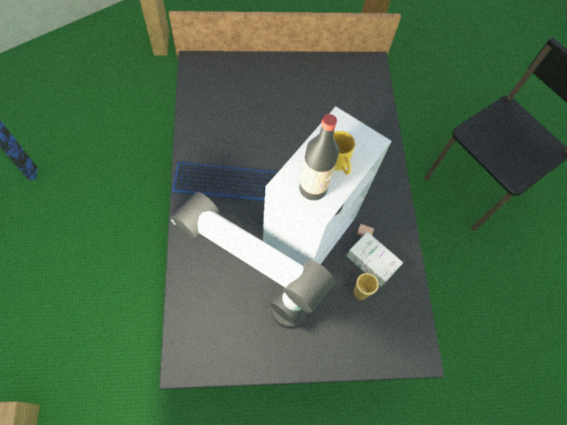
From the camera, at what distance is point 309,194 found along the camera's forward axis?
122.3 centimetres

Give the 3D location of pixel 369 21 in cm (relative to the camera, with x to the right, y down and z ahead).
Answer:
(36.0, -80.3, 202.4)

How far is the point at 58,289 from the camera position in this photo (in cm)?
237.3

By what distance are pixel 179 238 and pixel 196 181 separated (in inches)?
9.25

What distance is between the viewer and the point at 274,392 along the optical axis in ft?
7.32

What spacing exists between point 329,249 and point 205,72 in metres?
0.95

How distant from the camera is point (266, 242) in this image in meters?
1.60

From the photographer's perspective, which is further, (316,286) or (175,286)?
(175,286)

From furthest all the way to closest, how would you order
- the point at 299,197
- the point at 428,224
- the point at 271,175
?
1. the point at 428,224
2. the point at 271,175
3. the point at 299,197

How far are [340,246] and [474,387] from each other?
3.694 ft

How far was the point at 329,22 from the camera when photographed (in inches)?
79.56

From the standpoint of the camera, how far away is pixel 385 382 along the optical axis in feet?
7.48

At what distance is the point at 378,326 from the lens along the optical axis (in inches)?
65.21

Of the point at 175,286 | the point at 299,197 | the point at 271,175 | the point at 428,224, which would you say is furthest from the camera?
the point at 428,224

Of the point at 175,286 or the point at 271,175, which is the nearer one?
the point at 175,286

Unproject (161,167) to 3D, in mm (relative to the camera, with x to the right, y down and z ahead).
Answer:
(-686, -256, 2699)

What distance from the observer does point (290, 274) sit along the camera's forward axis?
51.14 inches

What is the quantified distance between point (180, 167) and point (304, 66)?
28.79 inches

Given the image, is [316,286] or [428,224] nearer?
[316,286]

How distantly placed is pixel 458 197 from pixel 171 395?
6.055ft

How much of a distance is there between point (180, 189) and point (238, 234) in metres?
0.55

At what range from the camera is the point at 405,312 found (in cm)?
168.3

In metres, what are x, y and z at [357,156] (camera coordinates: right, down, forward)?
(0.201, -0.153, 1.317)
